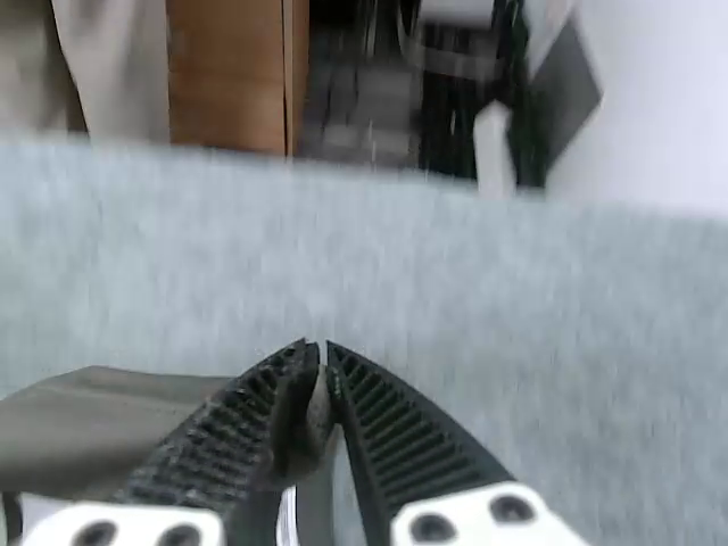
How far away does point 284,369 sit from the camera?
0.086m

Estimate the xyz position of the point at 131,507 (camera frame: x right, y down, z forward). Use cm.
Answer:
(-2.6, 2.8, 6.0)

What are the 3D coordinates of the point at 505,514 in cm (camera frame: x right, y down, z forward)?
(1.6, 2.7, 5.7)

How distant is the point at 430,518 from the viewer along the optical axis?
0.182 feet

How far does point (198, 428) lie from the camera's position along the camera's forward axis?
0.070m

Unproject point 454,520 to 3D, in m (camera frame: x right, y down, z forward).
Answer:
(0.010, 0.027, 0.055)

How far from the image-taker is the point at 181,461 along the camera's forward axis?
0.211 feet

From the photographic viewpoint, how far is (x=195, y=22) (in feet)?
2.870

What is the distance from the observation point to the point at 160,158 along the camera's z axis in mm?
201

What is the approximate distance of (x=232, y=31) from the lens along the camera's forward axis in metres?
0.888

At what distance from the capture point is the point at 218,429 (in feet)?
0.232

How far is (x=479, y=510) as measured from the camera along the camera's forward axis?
56 millimetres
